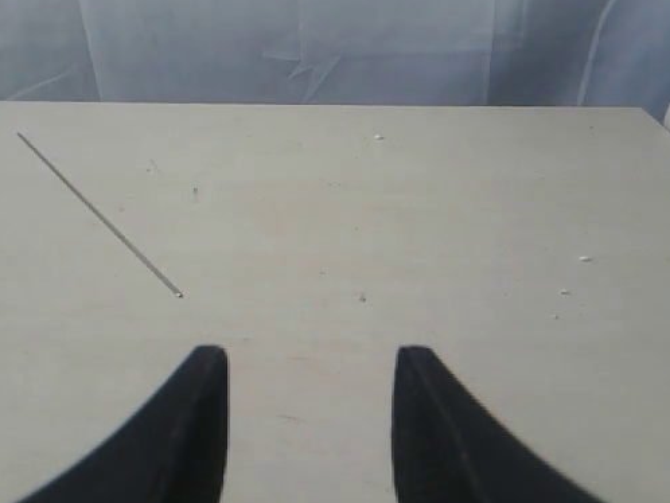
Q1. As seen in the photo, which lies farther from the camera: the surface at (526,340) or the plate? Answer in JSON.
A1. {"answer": null}

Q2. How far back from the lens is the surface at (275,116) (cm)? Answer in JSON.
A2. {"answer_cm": 64.5}

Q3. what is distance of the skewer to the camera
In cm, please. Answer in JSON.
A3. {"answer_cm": 49.0}

